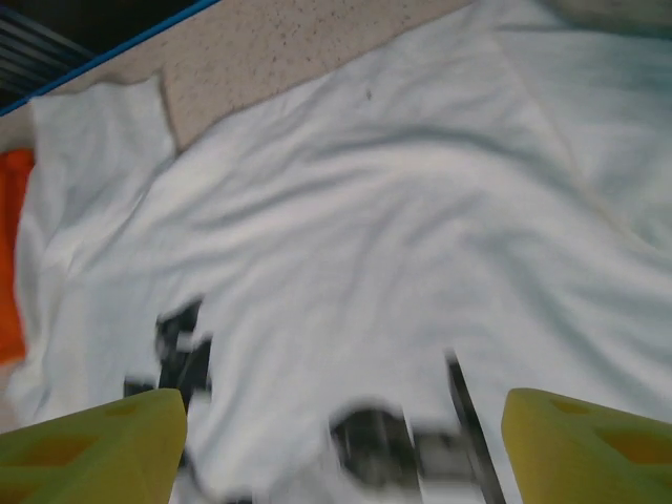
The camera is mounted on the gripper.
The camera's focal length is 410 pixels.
Question: Compare the depth of the spot at pixel (621, 74) and the spot at pixel (217, 139); which is closer to the camera?
Answer: spot at pixel (621, 74)

Question: Depth to the spot at pixel (377, 185), please. Give it in cm. Just the number.
Answer: 26.9

Question: For this image, is the spot at pixel (87, 234) less than 28 cm away from the camera? Write 1 for yes and 0 for no.
Answer: 0

Question: In terms of distance to the camera, which is greater: the spot at pixel (282, 314) or the spot at pixel (530, 90)?
Answer: spot at pixel (282, 314)

Question: How far back from the lens is the spot at pixel (362, 209)? Give it in cm. Just the number.
Answer: 27.3

